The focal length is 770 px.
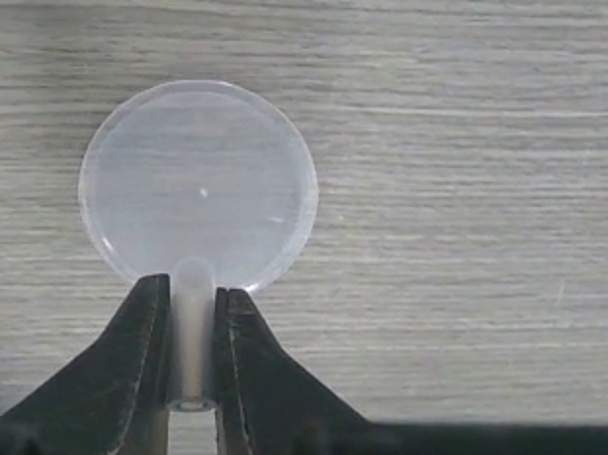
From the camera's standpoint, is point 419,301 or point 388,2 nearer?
point 388,2

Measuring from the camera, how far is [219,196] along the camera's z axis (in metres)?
0.210

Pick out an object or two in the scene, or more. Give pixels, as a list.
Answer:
- clear funnel [198,184]

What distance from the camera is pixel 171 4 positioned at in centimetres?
19.2

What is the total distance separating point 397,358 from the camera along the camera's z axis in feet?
0.793

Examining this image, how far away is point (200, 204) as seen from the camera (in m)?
0.212

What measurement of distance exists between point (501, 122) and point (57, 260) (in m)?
0.130

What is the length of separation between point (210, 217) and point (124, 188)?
2.5 cm

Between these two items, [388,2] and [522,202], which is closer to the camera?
[388,2]

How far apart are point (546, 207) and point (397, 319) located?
0.177 ft

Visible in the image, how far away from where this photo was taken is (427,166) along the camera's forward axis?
8.73 inches

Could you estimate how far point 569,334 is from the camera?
0.251 metres

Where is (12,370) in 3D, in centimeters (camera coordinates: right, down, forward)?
(-8.6, 4.2, 21.8)

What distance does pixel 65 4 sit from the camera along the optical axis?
18.7 cm

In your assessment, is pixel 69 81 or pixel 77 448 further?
pixel 69 81

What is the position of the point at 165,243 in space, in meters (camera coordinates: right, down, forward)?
(-0.040, 0.004, 0.214)

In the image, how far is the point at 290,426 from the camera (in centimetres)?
8.1

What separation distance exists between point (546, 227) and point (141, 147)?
12.1cm
